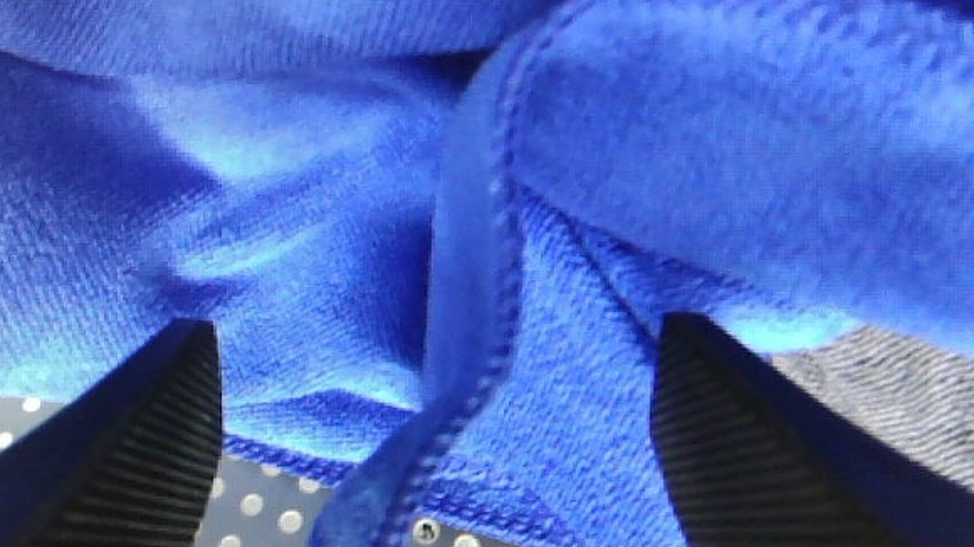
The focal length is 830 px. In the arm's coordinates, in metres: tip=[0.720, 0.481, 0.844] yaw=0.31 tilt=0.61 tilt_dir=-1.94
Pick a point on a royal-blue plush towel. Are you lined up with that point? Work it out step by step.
Royal-blue plush towel: at (405, 46)
Going straight down, the gripper lands at: (433, 377)
Gap right in the image ≈ -0.014 m
Gap up in the image ≈ 0.042 m
Image right, in the arm's axes = (cos(yaw), sin(yaw)) = (cos(0.31), sin(0.31)) = (0.952, 0.305)
Image up, in the arm's axes = (-sin(yaw), cos(yaw)) = (-0.305, 0.952)
Move = gap right × image right + gap up × image up = -0.014 × (0.952, 0.305) + 0.042 × (-0.305, 0.952) = (-0.026, 0.036) m
New position = tip + move = (0.720, 0.481) + (-0.026, 0.036) = (0.694, 0.517) m
Length of the move = √((-0.026)² + 0.036²) = 0.044 m
Lined up (within 0.02 m)? 0.044 ≥ 0.02, so no
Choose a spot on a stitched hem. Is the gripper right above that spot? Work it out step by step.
Stitched hem: at (471, 281)
Going straight down, the gripper lands at: (433, 377)
Gap right in the image ≈ 0.004 m
Gap up in the image ≈ 0.025 m
Image right, in the arm's axes = (cos(yaw), sin(yaw)) = (cos(0.31), sin(0.31)) = (0.952, 0.305)
Image up, in the arm's axes = (-sin(yaw), cos(yaw)) = (-0.305, 0.952)
Move = gap right × image right + gap up × image up = 0.004 × (0.952, 0.305) + 0.025 × (-0.305, 0.952) = (-0.004, 0.025) m
New position = tip + move = (0.720, 0.481) + (-0.004, 0.025) = (0.716, 0.506) m
Length of the move = √((-0.004)² + 0.025²) = 0.025 m
Lined up (within 0.02 m)? 0.025 ≥ 0.02, so no
